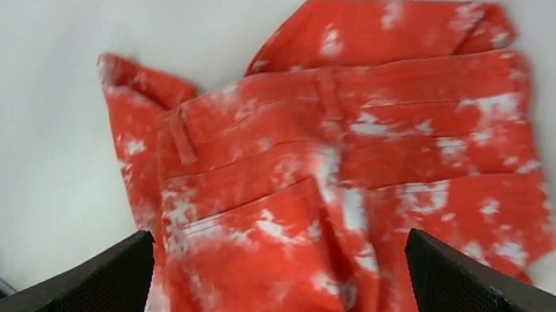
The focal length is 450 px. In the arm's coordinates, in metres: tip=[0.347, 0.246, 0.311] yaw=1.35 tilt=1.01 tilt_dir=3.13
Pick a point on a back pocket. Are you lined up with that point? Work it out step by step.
Back pocket: at (252, 283)
Where the gripper would land if lowered straight down: (368, 234)
Error right in the picture ~ -0.104 m
Error up in the picture ~ -0.044 m
Picture right, in the arm's axes = (cos(yaw), sin(yaw)) = (cos(1.35), sin(1.35)) = (0.219, 0.976)
Picture up, in the arm's axes = (-sin(yaw), cos(yaw)) = (-0.976, 0.219)
Move = error right * picture right + error up * picture up = -0.104 * (0.219, 0.976) + (-0.044) * (-0.976, 0.219) = (0.020, -0.111) m
Target = tip + move = (0.347, 0.246) + (0.020, -0.111) = (0.367, 0.135) m
Length of the move = sqrt(0.020**2 + (-0.111)**2) = 0.113 m
Lined up (within 0.02 m)? 0.113 >= 0.02, so no
